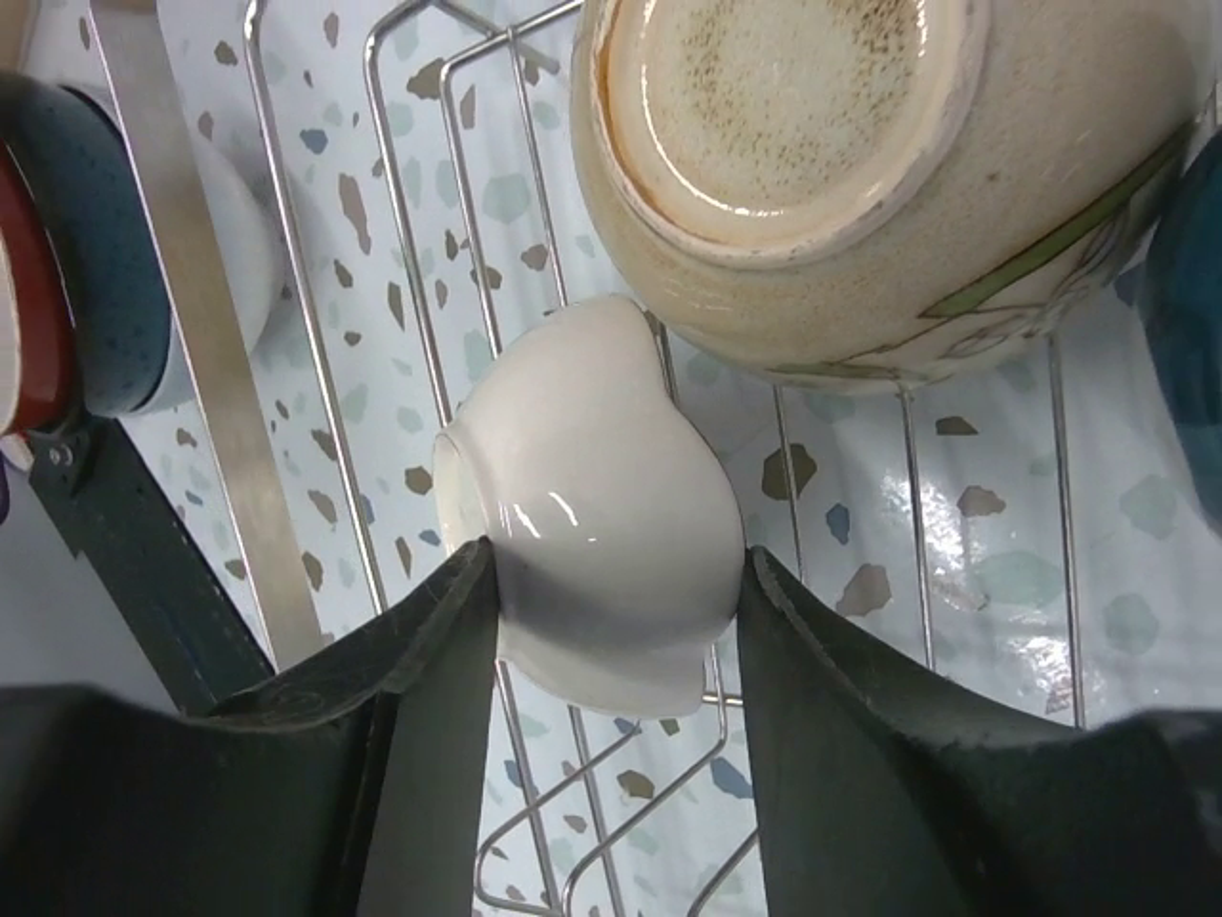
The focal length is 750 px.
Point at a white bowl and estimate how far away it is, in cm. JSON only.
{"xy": [600, 497], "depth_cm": 13.8}
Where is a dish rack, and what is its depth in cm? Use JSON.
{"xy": [524, 42], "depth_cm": 22.8}
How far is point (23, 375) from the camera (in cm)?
22.3
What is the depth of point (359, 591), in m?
0.345
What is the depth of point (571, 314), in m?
0.160
